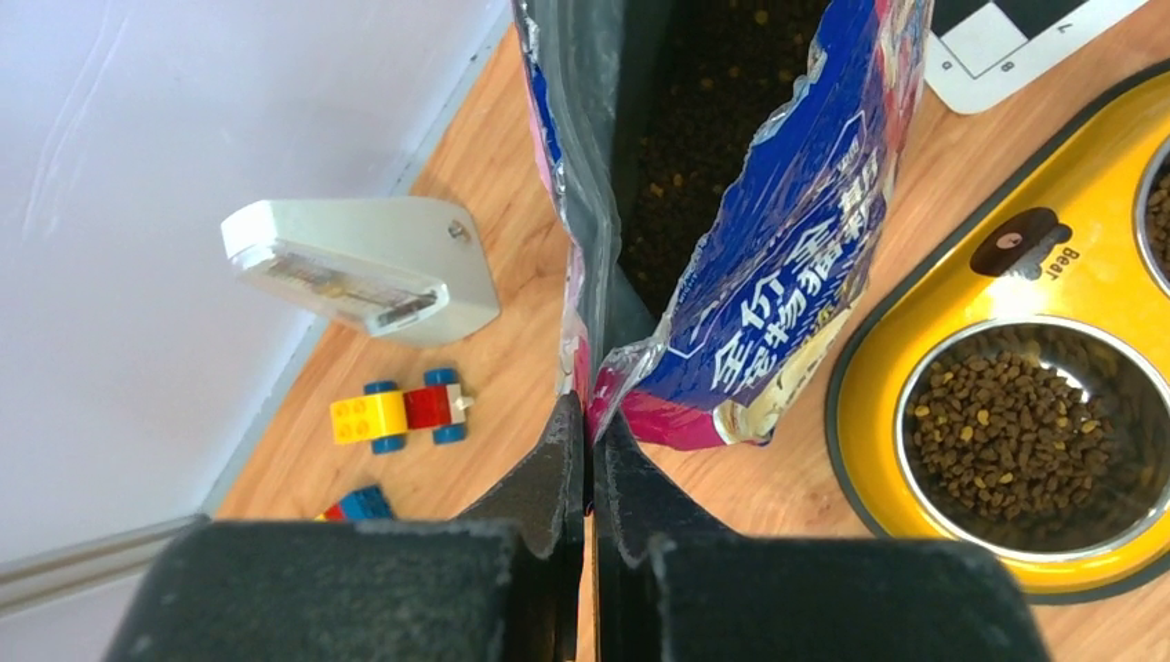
**Question:** Quick one: is the bear logo at 1013,251 under 3 cm wide? Return JSON.
**Answer:** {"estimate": false}

**Question:** What's the 3D distance the bag at 704,373 to the bear logo at 1013,251, in centimetres? Return JSON.
**Answer:** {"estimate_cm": 29.2}

**Question:** Tell me: the bear logo at 1013,251 or the bag at 704,373, which is nearer the camera? Return JSON.
**Answer:** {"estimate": "bag"}

